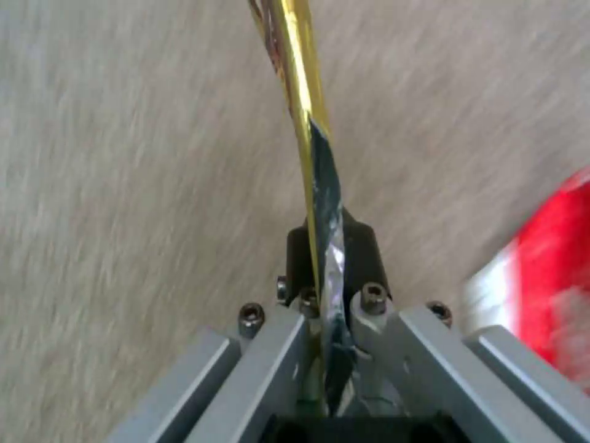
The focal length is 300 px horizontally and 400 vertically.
> Point column 58, row 103 — depth? Answer in a sentence.
I'd estimate 17.6 centimetres.
> Compute the depth of point column 455, row 59 in camera coordinates. Tell me briefly.
Close to 20.9 centimetres.
> Tell me how far it is between point column 455, row 59 and point column 430, row 188. Tell me briefly.
Just about 8.0 centimetres.
> Find the distance between point column 450, row 32 and the camera. Tell me briefly.
About 21.5 centimetres.
> Report the depth value at point column 93, row 36. Answer in a sentence.
I'd estimate 18.9 centimetres.
